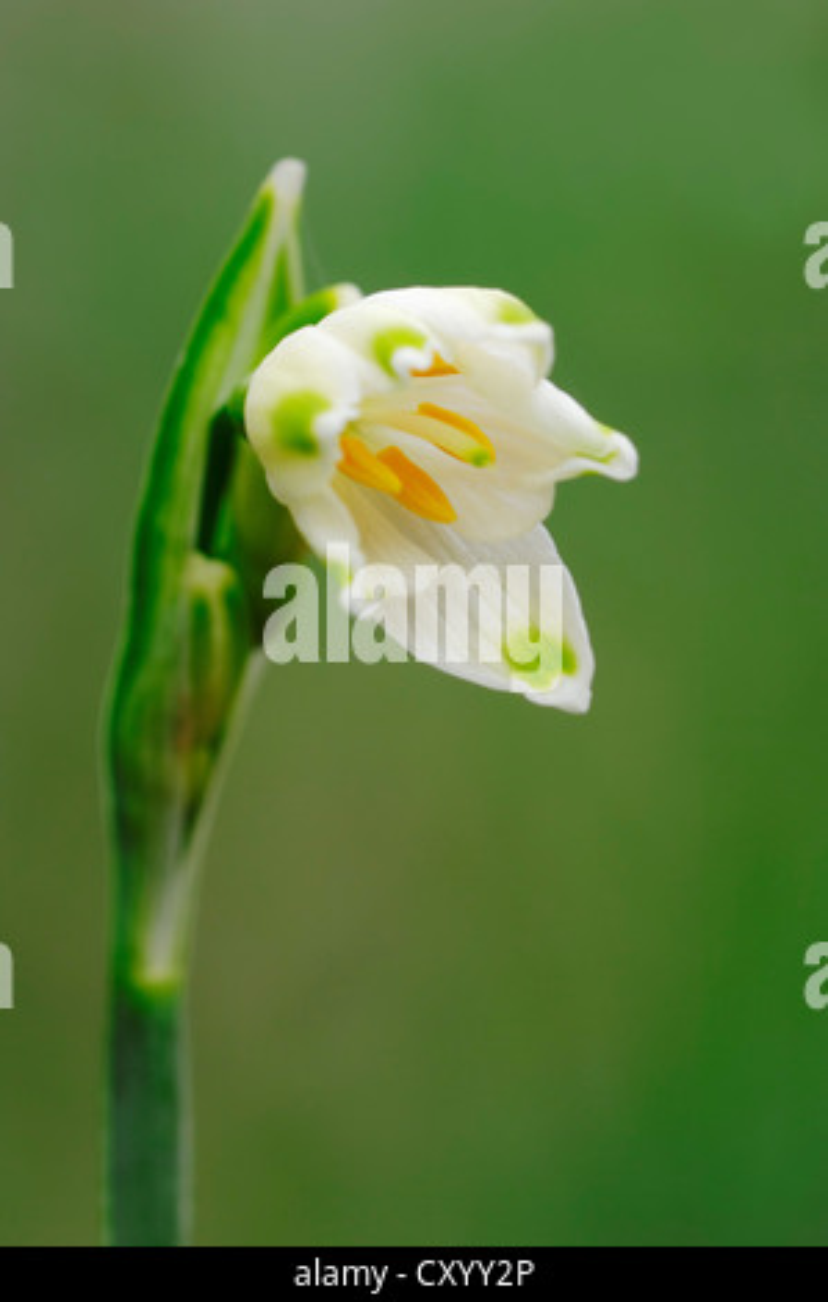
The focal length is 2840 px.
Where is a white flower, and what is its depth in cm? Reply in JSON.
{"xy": [436, 466], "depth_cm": 14.2}
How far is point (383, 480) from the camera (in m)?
0.139
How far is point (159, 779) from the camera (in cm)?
14.8
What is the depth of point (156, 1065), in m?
0.148
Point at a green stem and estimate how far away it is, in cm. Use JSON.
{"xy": [148, 1120], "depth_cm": 14.8}
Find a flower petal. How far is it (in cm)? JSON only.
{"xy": [474, 605], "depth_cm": 14.2}
